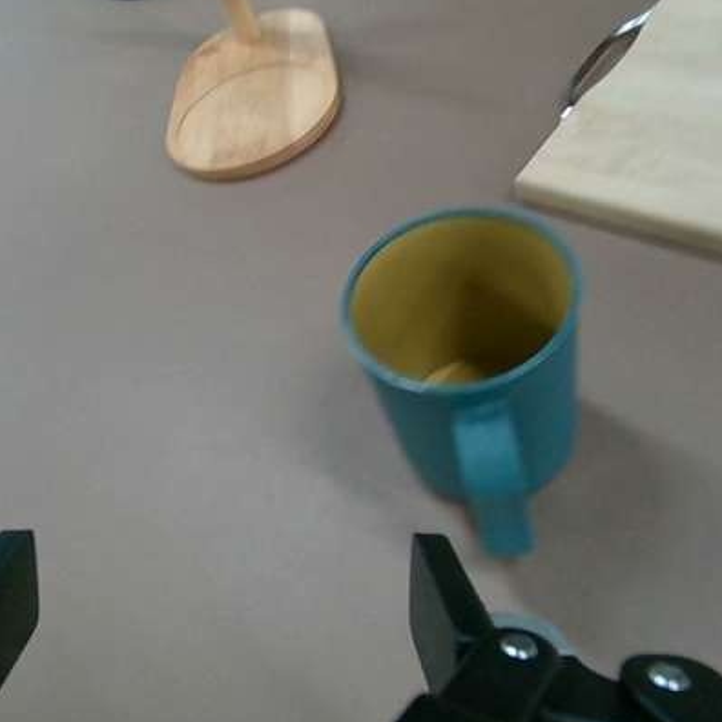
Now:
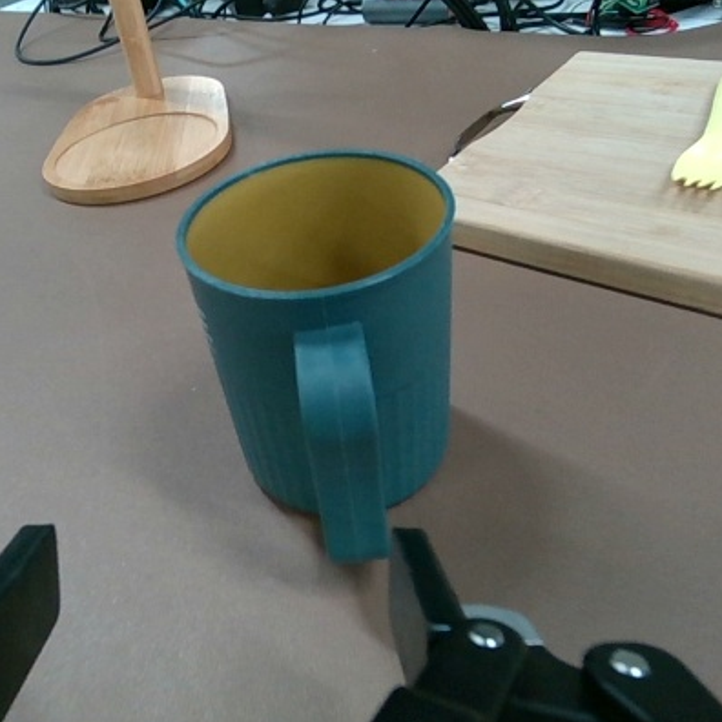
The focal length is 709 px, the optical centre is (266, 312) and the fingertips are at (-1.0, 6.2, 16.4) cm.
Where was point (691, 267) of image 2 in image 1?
out of view
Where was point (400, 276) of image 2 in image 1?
[538, 366]
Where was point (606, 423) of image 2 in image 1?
[720, 410]
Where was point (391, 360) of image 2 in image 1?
[531, 411]
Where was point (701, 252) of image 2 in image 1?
out of view
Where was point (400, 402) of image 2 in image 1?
[537, 434]
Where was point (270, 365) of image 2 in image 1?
[428, 423]
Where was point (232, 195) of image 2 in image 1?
[379, 264]
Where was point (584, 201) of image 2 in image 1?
[703, 166]
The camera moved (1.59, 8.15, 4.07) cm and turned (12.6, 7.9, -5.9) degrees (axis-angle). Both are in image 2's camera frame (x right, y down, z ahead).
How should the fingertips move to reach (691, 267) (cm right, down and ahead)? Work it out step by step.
Same point in image 1: out of view, so can't triangulate
Depth by eye ≈ 28.5 cm
Right of the camera ≈ 17.3 cm
Down from the camera ≈ -1.8 cm
From the fingertips = (right, down, depth) - fingertips = (17.3, -1.8, 28.5) - (-1.0, 6.2, 16.4) = (18.3, -8.0, 12.1) cm
Would the fingertips close on that exact spot? no
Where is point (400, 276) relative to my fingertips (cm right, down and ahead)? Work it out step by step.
Same point in image 1: (538, 366)
Lens distortion: small
Without the rotation = (538, 366) rotated by (-12.6, -7.9, 5.9) degrees = (425, 546)
Parallax in y = 546 - 276 = 270 px
Pixels from centre = 546 - 312 = 234 px
Depth = (focal length × move down - pixels from centre × move ahead) / parallax = (709 × 8.15 - 234 × 4.07) / 270 = (5778.35 - 952.38) / 270 = 4825.97 / 270 = 17.9 cm
Right of the camera = (x - centre x) × depth / focal length = (400 - 266) × 17.9 / 709 = 3.4 cm
Down from the camera = (y - centre y) × depth / focal length = (276 - 312) × 17.9 / 709 = -0.9 cm
From the fingertips = (right, down, depth) - fingertips = (3.4, -0.9, 17.9) - (-1.0, 6.2, 16.4) = (4.4, -7.1, 1.5) cm
Would the fingertips close on that exact spot? no
